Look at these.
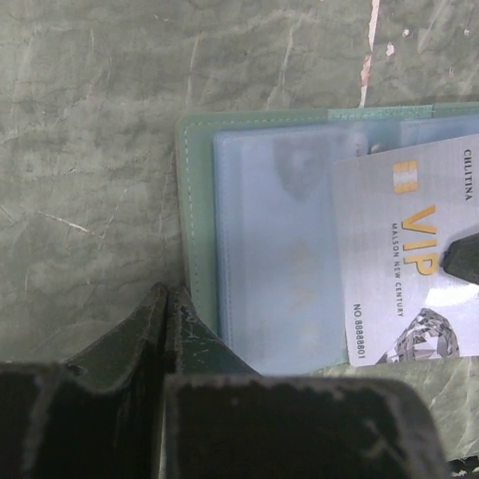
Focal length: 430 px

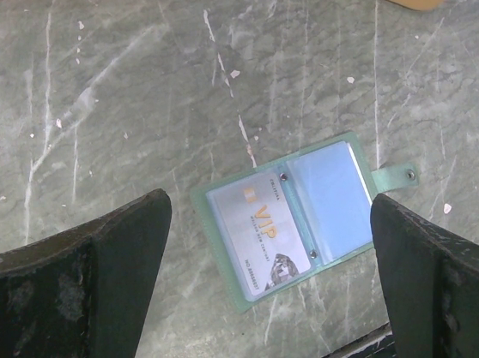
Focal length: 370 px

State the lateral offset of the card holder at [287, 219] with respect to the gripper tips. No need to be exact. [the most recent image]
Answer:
Right by 7 millimeters.
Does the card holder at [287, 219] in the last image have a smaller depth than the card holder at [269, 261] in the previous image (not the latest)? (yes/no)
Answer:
No.
